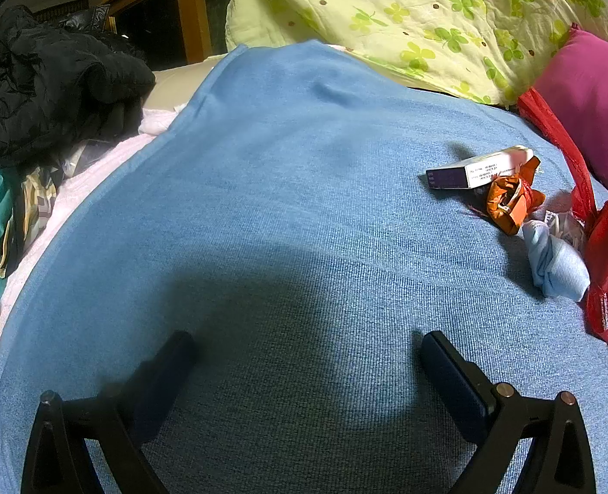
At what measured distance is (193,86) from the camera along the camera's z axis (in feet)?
1.389

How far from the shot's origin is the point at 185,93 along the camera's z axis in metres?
0.418

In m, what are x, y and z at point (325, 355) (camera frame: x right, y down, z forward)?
(0.009, 0.046, 0.105)

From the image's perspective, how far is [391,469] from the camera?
68 mm

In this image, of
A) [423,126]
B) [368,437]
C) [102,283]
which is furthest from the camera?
[423,126]

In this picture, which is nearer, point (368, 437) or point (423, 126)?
point (368, 437)

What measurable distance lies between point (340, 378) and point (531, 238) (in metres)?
0.131

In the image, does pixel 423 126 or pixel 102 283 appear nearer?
pixel 102 283

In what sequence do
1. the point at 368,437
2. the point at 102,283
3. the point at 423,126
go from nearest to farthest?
the point at 368,437 < the point at 102,283 < the point at 423,126

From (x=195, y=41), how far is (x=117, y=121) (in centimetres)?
43.4

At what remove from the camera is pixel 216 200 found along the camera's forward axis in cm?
18.7

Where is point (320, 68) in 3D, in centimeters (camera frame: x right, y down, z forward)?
(2.7, -30.5, 38.0)

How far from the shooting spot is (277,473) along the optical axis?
7.1 centimetres

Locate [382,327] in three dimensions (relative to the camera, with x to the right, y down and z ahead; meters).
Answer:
(0.036, 0.036, 0.113)

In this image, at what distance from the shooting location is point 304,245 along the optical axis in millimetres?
150

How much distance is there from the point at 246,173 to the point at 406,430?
0.206 meters

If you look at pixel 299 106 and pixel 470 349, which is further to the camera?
pixel 299 106

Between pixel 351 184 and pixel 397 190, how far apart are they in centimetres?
3.4

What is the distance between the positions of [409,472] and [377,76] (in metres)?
0.546

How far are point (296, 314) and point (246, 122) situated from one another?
0.272m

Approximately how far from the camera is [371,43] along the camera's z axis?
511 millimetres

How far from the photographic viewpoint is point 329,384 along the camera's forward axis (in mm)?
96

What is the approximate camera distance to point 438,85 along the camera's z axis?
48.7 cm
